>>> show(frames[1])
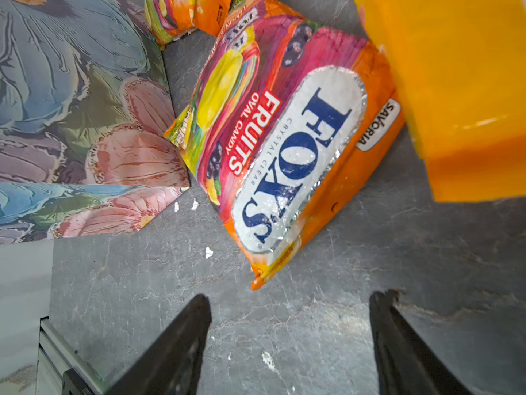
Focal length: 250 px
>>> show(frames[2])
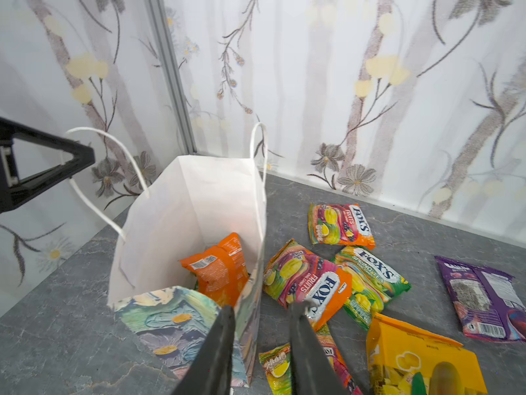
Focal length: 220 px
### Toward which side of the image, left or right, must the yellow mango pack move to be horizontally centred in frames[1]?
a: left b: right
a

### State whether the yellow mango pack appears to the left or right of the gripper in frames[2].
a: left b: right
b

